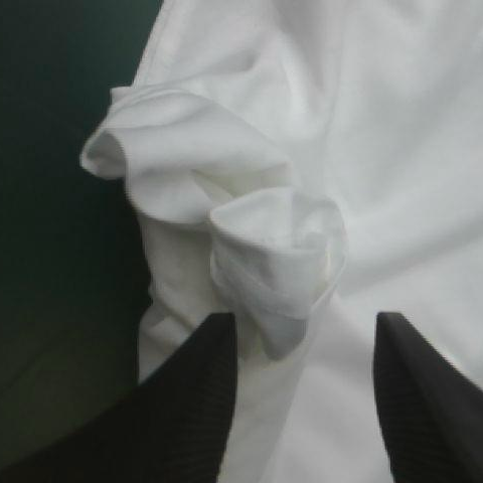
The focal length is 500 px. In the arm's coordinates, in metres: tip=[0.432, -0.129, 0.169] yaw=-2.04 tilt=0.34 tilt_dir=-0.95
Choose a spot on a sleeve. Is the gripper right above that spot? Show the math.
Sleeve: pixel (279, 242)
Where the gripper would land: (301, 328)
Offset right in the image ≈ -0.006 m
Offset up in the image ≈ 0.025 m
Image right, in the arm's axes = (cos(yaw), sin(yaw)) = (cos(-2.04), sin(-2.04)) = (-0.452, -0.892)
Image up, in the arm's axes = (-sin(yaw), cos(yaw)) = (0.892, -0.452)
Move = offset right * image right + offset up * image up = -0.006 * (-0.452, -0.892) + 0.025 * (0.892, -0.452) = (0.025, -0.006) m
Target = tip + move = (0.432, -0.129) + (0.025, -0.006) = (0.457, -0.135) m
Length of the move = sqrt(0.025^2 + (-0.006)^2) = 0.026 m
Lined up (within 0.02 m)? 0.026 >= 0.02, so no
